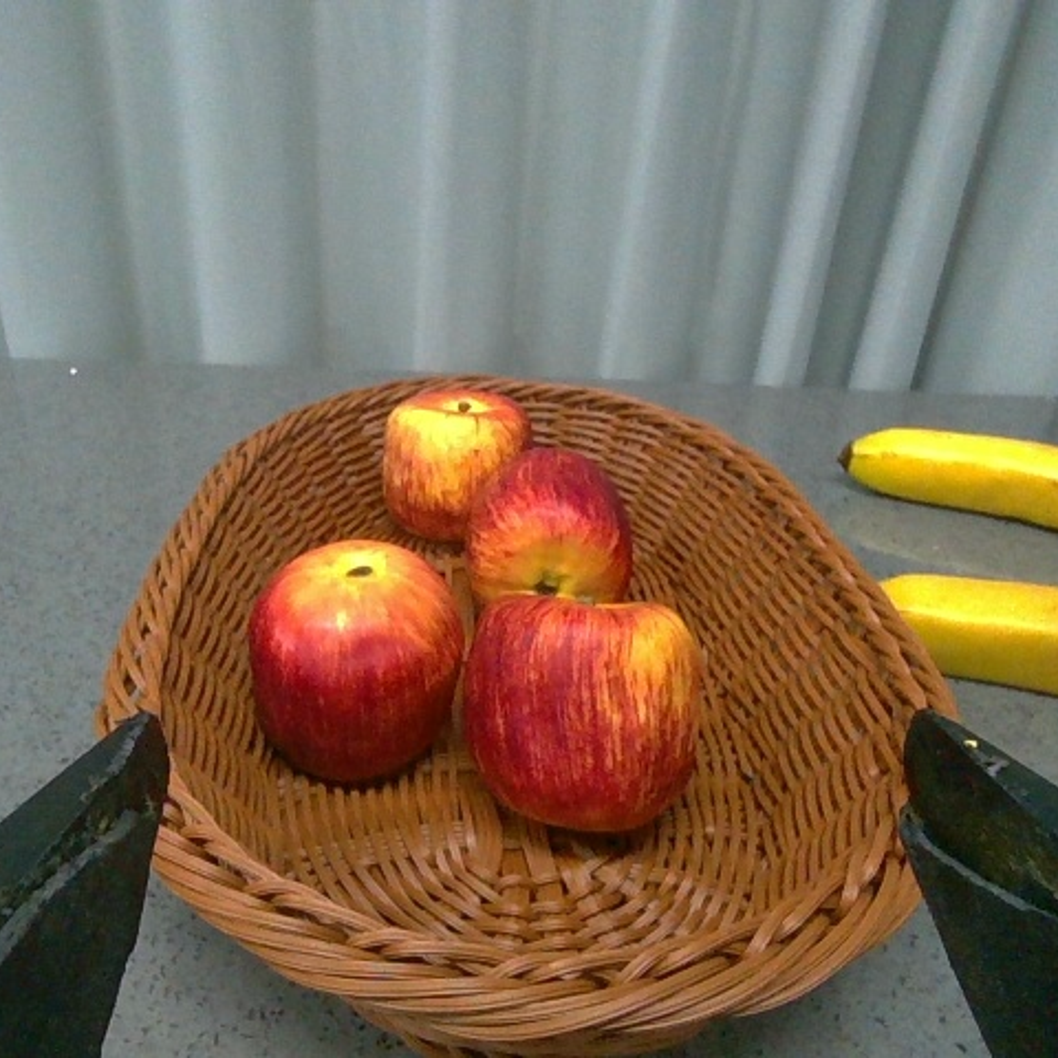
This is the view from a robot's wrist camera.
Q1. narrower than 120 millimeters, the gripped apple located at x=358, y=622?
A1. Yes.

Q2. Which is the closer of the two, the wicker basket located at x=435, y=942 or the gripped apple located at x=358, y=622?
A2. The wicker basket.

